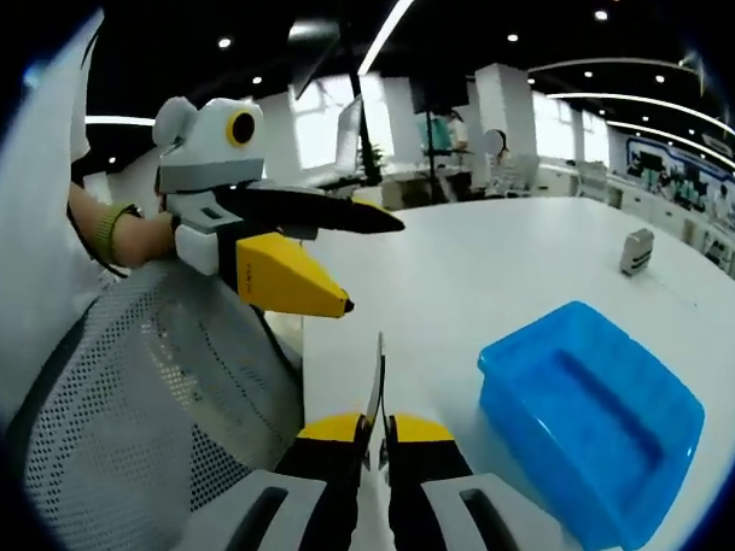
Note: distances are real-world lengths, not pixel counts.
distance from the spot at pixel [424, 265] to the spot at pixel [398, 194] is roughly 266 cm
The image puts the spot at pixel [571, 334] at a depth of 16 cm.
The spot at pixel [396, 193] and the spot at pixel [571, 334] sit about 291 cm from each other.
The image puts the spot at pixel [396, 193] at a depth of 288 cm.
